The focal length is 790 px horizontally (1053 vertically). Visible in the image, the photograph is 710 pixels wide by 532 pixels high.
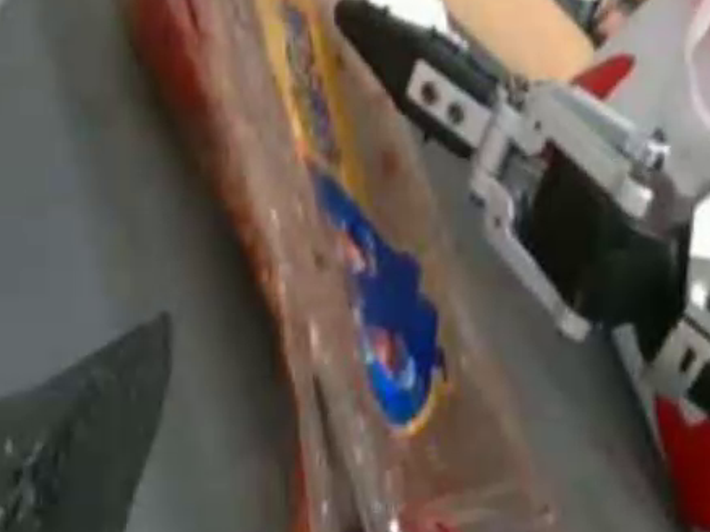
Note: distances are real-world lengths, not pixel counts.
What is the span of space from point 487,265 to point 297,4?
16.7 cm

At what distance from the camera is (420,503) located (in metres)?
0.199

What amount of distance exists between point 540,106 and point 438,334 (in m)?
0.059

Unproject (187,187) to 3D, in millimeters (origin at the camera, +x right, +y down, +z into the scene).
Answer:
(-51, -18, 251)

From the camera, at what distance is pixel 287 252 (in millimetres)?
200

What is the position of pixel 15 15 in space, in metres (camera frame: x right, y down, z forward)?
(-0.095, -0.052, 0.235)

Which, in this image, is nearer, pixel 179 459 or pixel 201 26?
pixel 179 459

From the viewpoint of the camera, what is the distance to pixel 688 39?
430 millimetres

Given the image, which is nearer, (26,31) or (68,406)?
(68,406)

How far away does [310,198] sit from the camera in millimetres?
219

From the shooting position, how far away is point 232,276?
246mm

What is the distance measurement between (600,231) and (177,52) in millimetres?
131

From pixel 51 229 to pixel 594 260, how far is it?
5.54 inches

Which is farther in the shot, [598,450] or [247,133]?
[598,450]

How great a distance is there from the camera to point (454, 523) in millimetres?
205

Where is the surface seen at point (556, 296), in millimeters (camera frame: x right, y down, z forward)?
(58, 6, 223)

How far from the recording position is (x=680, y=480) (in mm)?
412

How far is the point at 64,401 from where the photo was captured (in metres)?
0.102

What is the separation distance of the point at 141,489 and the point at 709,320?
0.151 m

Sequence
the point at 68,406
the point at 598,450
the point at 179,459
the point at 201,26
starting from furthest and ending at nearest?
the point at 598,450 > the point at 201,26 > the point at 179,459 > the point at 68,406

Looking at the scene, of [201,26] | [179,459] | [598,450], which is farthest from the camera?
[598,450]

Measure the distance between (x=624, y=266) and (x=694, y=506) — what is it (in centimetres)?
24.0

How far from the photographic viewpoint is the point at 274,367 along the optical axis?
239 mm
